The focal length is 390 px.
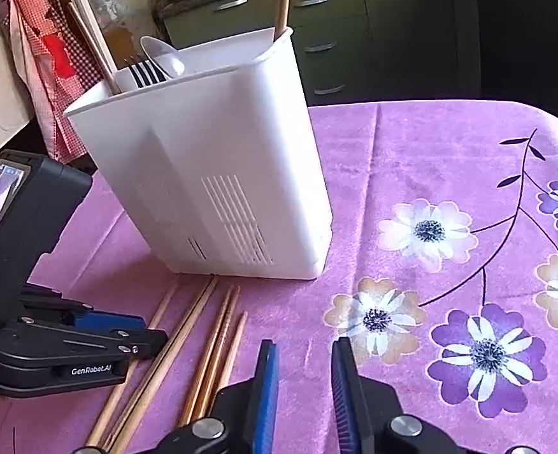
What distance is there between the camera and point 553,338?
0.18 m

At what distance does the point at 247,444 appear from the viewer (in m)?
0.07

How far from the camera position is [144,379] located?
9.52 inches

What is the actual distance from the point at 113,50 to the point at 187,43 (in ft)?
1.69

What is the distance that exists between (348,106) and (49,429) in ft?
1.48

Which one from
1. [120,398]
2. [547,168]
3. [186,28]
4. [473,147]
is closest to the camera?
[120,398]

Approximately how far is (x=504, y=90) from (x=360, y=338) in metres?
1.39

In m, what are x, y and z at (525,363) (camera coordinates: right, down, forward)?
(0.140, 0.075, 0.181)

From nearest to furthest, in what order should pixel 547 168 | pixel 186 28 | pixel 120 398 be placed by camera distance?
pixel 120 398
pixel 547 168
pixel 186 28

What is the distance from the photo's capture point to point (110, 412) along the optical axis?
23.2 centimetres

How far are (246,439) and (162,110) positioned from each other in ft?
0.55

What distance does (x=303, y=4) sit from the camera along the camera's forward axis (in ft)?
4.95

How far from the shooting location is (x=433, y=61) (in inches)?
65.13

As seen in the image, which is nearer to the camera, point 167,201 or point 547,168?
point 167,201

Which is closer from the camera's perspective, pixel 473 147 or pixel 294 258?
pixel 294 258

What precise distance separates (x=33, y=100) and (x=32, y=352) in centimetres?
127.7

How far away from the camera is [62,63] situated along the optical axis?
106.0 cm

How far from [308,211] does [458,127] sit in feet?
0.77

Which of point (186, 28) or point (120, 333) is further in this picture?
point (186, 28)

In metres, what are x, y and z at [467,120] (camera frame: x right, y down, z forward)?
(0.198, -0.117, 0.374)

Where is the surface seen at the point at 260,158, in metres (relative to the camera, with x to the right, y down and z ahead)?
(-0.010, -0.036, 0.202)

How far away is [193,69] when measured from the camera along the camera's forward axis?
0.758ft

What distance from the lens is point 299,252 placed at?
252 mm
